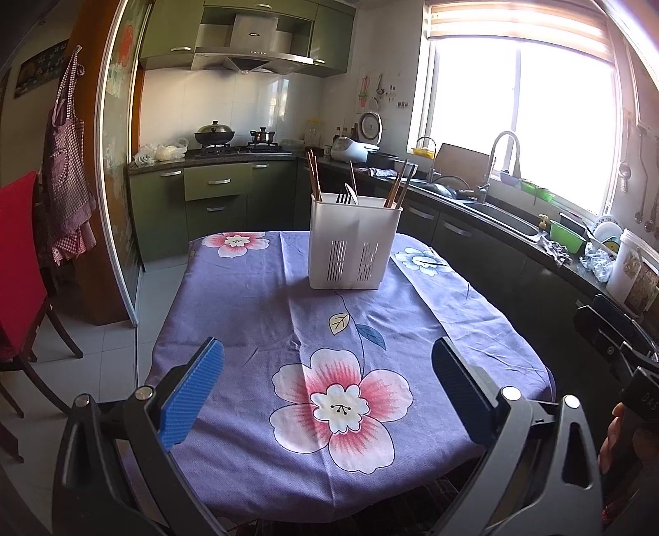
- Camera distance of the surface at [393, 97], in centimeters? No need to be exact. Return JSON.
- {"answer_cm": 158}
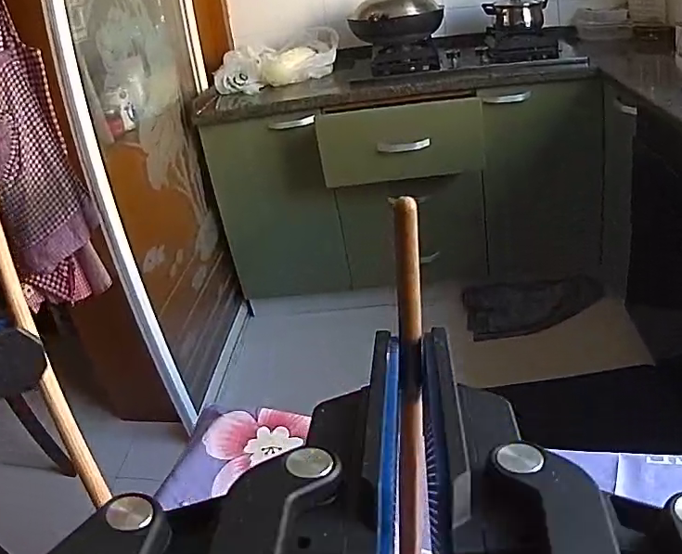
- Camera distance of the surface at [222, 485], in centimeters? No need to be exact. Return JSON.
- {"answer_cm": 57}
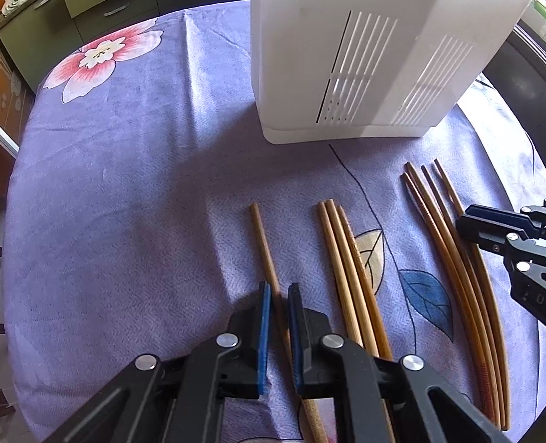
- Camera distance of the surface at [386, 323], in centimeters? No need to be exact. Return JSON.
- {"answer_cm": 13}
